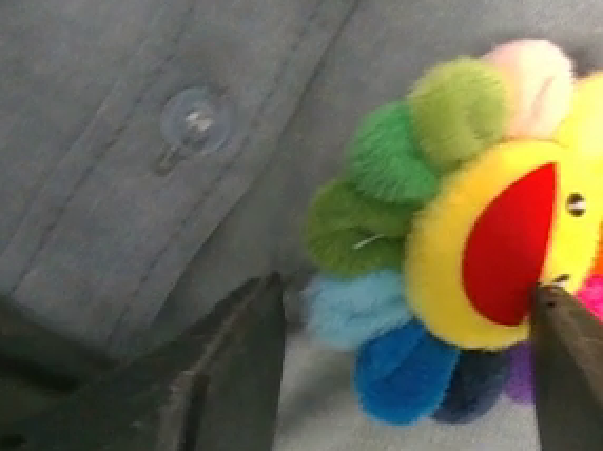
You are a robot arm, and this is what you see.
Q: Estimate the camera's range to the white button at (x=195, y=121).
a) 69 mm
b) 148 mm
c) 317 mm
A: b
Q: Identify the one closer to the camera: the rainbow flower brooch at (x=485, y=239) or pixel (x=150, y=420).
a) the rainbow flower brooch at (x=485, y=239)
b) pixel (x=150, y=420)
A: b
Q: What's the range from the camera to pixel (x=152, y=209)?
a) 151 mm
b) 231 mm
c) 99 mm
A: a
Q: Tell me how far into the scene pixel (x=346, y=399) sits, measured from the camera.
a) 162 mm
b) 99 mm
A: a
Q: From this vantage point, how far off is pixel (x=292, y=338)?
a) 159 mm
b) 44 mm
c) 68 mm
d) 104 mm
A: a
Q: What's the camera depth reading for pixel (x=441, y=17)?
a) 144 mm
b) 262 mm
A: a
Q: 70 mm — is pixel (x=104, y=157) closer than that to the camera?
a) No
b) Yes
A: a
